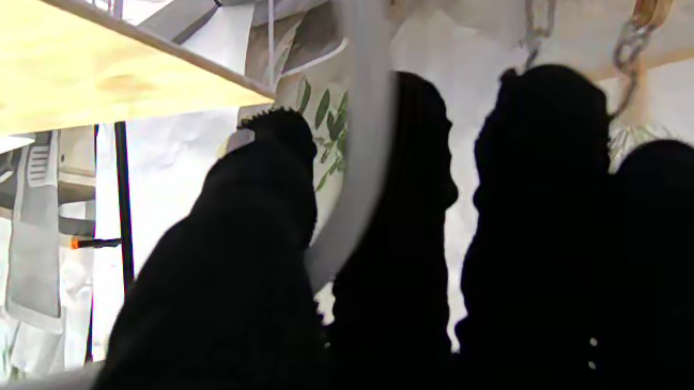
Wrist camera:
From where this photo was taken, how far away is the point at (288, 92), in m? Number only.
0.935
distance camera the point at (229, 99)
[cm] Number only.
49.0
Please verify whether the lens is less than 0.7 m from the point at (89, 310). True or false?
False.
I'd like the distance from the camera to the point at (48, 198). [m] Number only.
1.650
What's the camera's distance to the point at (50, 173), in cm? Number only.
166.1
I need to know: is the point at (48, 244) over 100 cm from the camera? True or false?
True.
